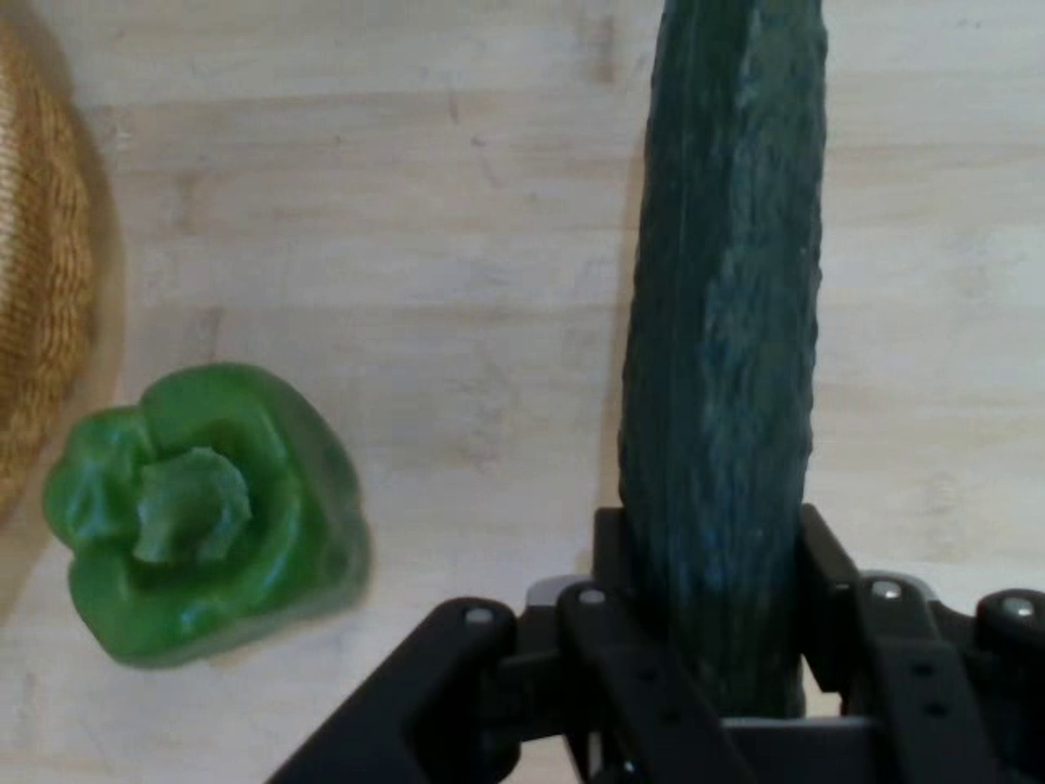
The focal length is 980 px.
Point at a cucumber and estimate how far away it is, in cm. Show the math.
Pixel: (715, 436)
Endpoints: (627, 351), (813, 359)
Size in pixels = sqrt((813 - 627)^2 + (359 - 351)^2) = 186 px
Physical size ≈ 3.1 cm
Distance = focal length * physical size / size in pixels = 980 * 3.1 / 186 = 16.3 cm
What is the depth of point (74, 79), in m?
0.354
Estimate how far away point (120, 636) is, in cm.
23.1
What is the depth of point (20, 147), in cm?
27.2
